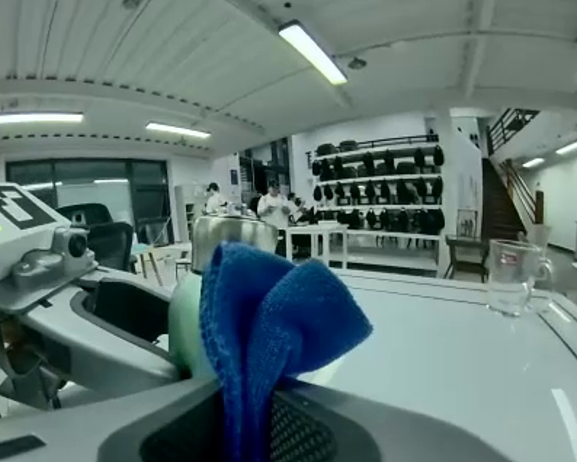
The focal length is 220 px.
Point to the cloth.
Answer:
[262,339]

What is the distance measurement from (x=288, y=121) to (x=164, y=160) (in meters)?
2.893

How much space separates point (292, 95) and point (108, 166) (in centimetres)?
390.1

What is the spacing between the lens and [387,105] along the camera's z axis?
3.426 meters

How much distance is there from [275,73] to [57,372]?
3436 mm

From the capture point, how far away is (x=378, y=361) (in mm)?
191

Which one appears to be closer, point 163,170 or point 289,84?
point 289,84

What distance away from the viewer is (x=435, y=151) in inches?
105.83

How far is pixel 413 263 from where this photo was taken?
3074 mm

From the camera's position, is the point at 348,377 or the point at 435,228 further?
the point at 435,228

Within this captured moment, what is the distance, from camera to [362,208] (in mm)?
3355

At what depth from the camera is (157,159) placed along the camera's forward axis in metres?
4.441

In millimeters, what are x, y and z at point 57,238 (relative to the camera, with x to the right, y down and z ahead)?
(-155, -2, 101)

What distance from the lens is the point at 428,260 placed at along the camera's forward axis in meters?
3.154

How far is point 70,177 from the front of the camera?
10.148 feet

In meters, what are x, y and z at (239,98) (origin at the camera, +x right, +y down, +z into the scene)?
(-0.709, -2.140, 3.261)

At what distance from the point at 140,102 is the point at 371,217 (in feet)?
12.069

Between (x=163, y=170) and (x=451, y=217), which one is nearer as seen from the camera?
(x=451, y=217)
